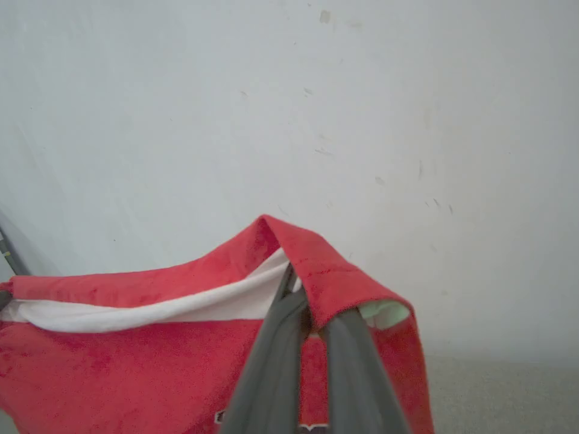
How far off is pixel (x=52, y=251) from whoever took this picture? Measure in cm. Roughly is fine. Close to 130 centimeters.
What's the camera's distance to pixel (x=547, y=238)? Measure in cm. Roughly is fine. Roughly 38 centimeters.
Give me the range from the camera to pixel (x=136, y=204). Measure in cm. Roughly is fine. Close to 86 centimeters.
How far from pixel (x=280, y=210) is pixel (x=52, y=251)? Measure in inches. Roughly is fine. 47 inches or so.
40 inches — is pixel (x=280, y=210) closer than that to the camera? yes
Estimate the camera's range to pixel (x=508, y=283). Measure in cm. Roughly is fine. Maybe 43 centimeters.
